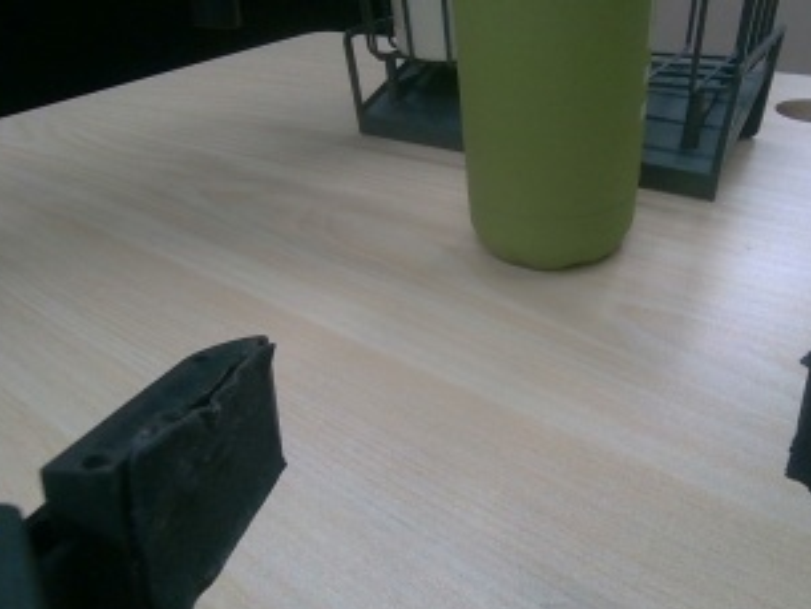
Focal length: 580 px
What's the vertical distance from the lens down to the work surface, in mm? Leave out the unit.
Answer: 130
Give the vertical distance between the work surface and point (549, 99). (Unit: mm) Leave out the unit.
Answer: 68
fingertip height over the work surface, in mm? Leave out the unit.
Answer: 56
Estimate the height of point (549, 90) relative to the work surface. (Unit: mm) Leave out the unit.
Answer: 71
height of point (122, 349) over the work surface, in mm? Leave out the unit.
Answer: 0
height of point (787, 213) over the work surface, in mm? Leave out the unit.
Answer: 0
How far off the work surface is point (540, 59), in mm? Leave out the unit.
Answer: 81
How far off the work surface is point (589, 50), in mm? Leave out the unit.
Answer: 83
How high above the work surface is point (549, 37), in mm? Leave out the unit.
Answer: 88
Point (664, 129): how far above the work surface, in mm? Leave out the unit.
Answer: 22
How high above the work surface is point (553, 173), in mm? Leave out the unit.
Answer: 42
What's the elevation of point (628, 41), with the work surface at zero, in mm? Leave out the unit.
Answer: 84
